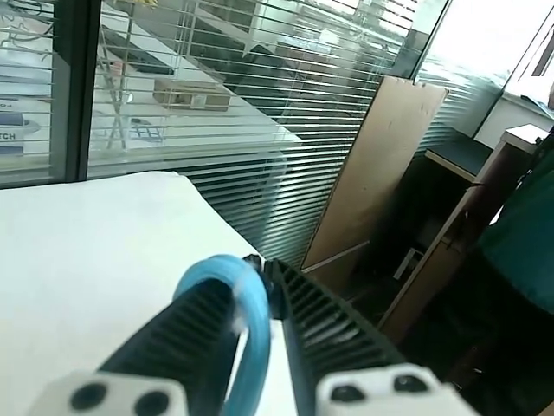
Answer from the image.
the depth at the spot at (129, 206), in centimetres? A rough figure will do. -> 66cm.
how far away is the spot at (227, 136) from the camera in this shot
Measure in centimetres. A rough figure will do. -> 85cm.
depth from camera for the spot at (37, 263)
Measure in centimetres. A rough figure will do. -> 50cm.
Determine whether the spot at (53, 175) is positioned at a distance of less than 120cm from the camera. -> Yes.
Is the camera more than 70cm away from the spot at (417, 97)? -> Yes.
